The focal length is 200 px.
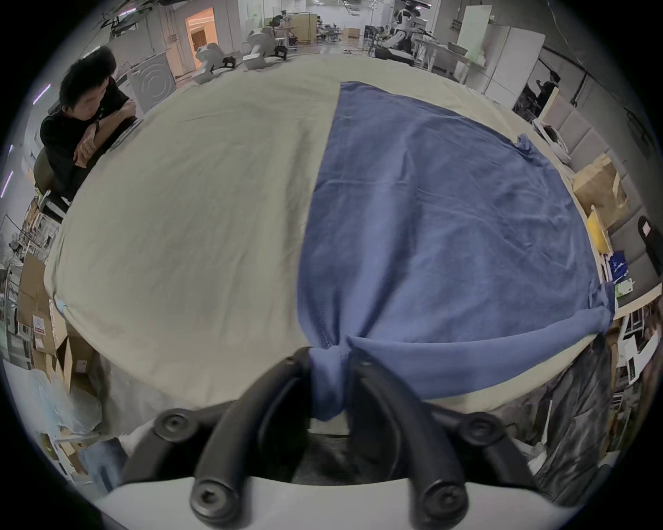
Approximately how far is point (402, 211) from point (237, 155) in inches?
7.14

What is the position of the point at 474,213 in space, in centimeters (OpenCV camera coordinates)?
(15.1, -5.5, 16.7)

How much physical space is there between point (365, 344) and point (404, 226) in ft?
0.32

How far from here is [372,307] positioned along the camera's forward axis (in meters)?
0.13

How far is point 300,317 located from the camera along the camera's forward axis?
12.4cm

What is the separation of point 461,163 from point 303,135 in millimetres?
204

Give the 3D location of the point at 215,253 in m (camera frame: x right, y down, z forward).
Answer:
(-0.090, -0.010, 0.135)

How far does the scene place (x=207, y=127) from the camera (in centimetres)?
21.2

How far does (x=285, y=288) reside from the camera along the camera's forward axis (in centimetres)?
12.9

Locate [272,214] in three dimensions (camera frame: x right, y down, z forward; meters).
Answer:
(-0.047, -0.041, 0.149)

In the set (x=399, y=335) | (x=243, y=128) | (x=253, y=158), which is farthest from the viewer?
(x=243, y=128)

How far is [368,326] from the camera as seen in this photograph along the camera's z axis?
0.411 ft

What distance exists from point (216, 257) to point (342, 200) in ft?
0.37

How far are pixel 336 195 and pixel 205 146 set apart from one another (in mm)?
195

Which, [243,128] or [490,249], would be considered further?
[243,128]

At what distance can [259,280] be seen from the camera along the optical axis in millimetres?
129

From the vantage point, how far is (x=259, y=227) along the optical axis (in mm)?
144

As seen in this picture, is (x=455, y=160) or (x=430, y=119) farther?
(x=430, y=119)

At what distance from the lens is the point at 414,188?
0.17 meters

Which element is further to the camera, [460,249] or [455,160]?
[455,160]

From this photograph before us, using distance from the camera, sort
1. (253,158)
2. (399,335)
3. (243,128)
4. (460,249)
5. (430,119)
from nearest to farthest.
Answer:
(399,335), (460,249), (253,158), (243,128), (430,119)

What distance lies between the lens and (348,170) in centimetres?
17.2

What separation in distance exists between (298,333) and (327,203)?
0.343ft
